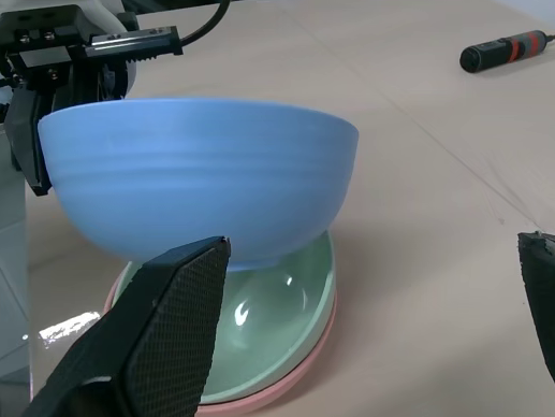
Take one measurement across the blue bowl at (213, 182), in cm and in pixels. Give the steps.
Actual size: about 12.5 cm
Edges: (49, 172), (345, 191)
Size in the image = sqrt((345 - 49)^2 + (191 - 172)^2) = 297 px
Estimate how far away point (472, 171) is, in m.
0.44
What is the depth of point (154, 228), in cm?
16.2
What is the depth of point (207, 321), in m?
0.09
